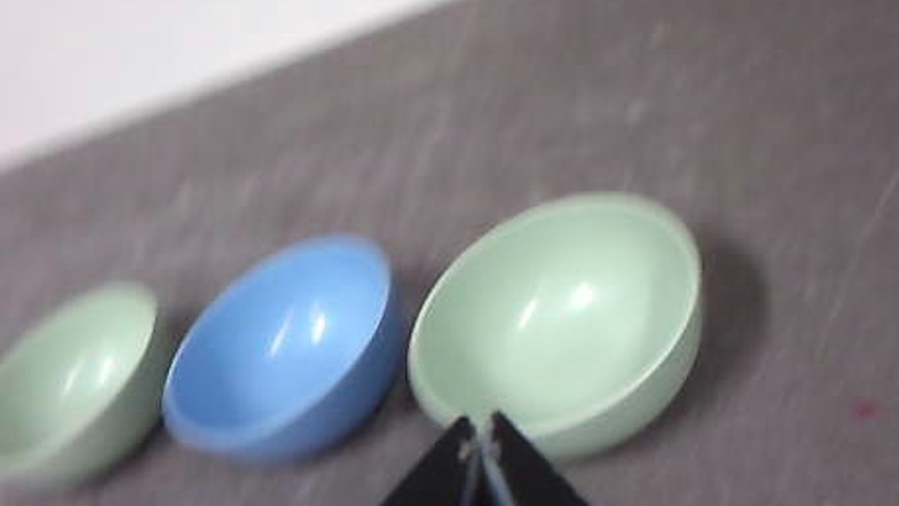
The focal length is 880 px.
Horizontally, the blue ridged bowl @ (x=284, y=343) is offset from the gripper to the left.
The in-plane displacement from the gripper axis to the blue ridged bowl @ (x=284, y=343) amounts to 117 mm left and 159 mm down.
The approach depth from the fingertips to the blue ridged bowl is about 367 mm.
